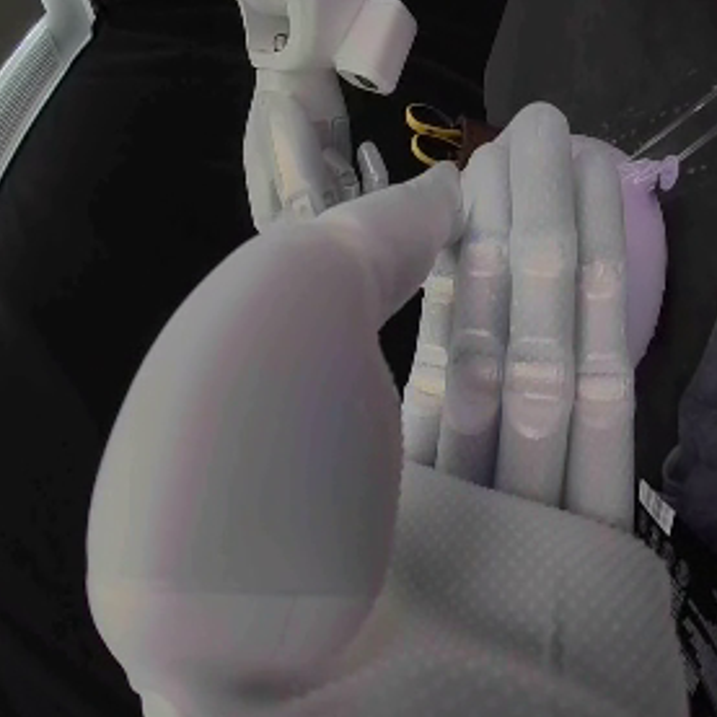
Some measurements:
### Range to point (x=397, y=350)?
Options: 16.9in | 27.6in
27.6in

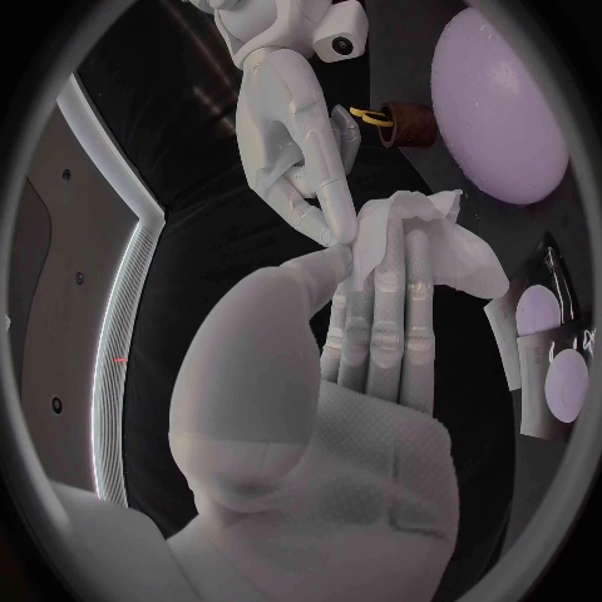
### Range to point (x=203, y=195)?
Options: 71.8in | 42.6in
42.6in

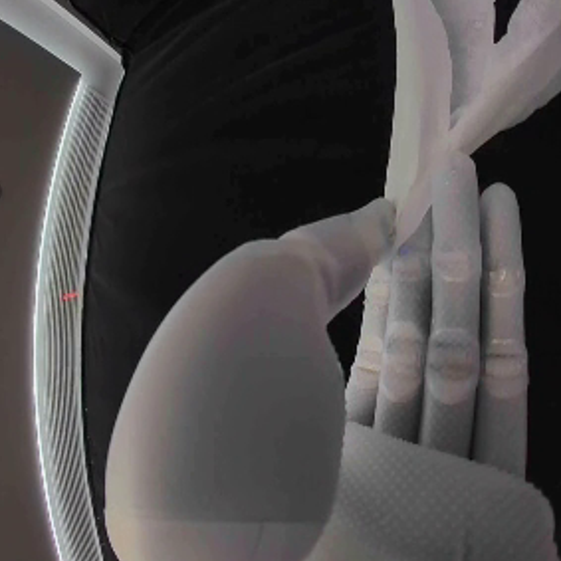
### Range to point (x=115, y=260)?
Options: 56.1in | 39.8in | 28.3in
39.8in

